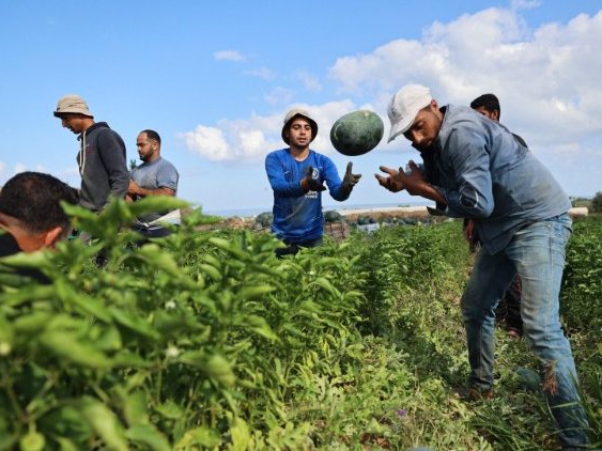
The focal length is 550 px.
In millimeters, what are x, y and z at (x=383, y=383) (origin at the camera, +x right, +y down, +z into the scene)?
(498, 951, 3280)

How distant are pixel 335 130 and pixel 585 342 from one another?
2.83m

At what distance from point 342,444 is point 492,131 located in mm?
1820

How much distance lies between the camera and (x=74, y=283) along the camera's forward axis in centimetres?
145

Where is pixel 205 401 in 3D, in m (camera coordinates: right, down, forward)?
(-0.32, 0.60, 1.88)

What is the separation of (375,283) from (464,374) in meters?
0.94

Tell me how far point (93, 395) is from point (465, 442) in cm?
216

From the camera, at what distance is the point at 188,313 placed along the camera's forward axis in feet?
5.46

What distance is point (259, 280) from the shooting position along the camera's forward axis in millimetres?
2083

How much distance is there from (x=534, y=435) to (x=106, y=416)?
275 centimetres

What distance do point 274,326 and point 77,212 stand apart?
1302 mm

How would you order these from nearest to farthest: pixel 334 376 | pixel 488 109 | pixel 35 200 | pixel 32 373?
1. pixel 32 373
2. pixel 35 200
3. pixel 334 376
4. pixel 488 109

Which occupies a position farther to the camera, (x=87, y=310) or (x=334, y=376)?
(x=334, y=376)

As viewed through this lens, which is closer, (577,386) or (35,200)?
(35,200)

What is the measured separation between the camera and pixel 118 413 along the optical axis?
5.17ft

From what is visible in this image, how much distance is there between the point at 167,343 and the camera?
1.60 metres

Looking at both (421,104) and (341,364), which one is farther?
(341,364)

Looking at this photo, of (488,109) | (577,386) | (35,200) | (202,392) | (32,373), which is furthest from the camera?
(488,109)

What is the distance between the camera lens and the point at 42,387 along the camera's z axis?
1.31 meters

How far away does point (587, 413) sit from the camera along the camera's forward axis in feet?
9.15

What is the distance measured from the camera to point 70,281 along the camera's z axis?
1.45 metres

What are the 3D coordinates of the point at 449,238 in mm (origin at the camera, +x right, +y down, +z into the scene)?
(3227, 290, 11747)

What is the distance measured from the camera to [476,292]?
3.40 meters
